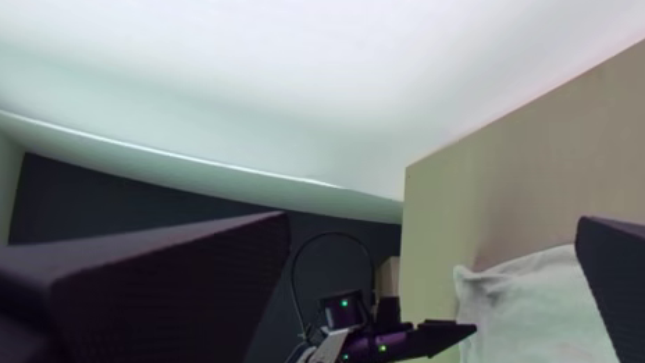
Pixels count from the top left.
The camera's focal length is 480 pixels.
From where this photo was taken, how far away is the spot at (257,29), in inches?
24.2 in

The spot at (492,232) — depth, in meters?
0.687 m

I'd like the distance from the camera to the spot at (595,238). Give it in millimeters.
91 mm

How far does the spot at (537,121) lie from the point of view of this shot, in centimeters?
60.8 cm

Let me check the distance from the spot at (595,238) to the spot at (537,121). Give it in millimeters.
576 mm

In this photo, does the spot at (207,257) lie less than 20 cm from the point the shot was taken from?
yes

